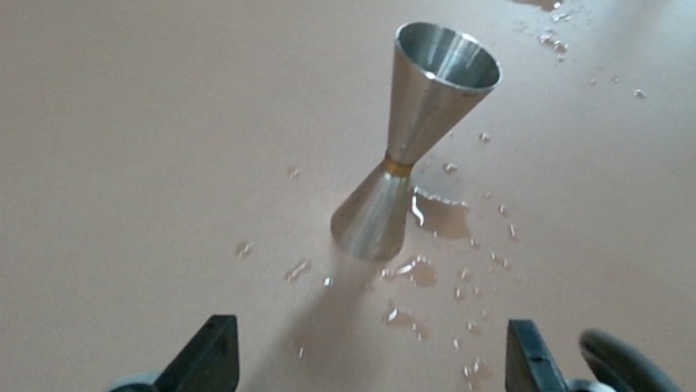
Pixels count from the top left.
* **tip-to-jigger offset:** Right: 13 millimeters / up: 61 millimeters / forward: 76 millimeters.
